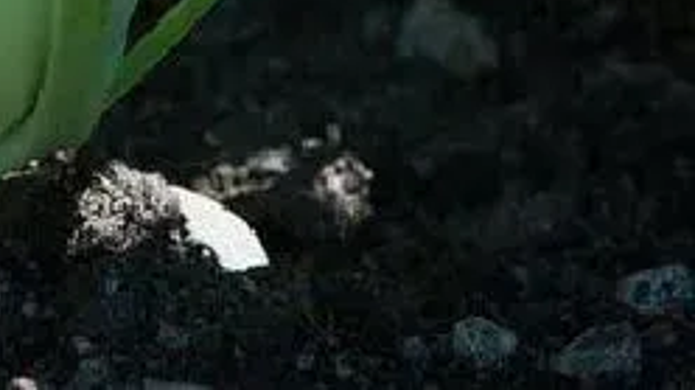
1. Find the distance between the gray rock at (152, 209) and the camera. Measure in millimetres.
Looks like 841 mm.
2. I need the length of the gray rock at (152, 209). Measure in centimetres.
close to 3.6 cm
